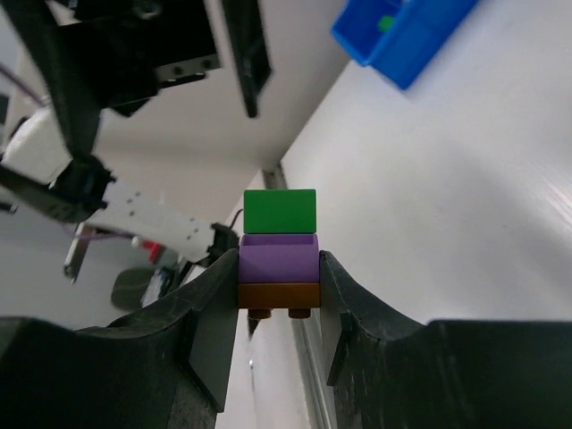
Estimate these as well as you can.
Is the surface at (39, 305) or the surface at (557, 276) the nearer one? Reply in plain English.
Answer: In the depth comparison of the surface at (39, 305) and the surface at (557, 276), the closer one is the surface at (557, 276).
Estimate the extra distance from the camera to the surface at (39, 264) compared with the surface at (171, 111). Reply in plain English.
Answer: Taking the surface at (171, 111) as the reference, the surface at (39, 264) is farther away by 195.3 cm.
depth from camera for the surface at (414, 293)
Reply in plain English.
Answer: From the lens, the surface at (414, 293) is about 40.3 cm away.
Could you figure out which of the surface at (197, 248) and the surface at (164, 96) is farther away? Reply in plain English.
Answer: Comparing the surface at (197, 248) with the surface at (164, 96), the object at greater depth is the surface at (164, 96).
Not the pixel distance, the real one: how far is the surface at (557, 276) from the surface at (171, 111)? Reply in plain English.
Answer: The estimated distance from the surface at (171, 111) to the surface at (557, 276) is 73.9 cm.
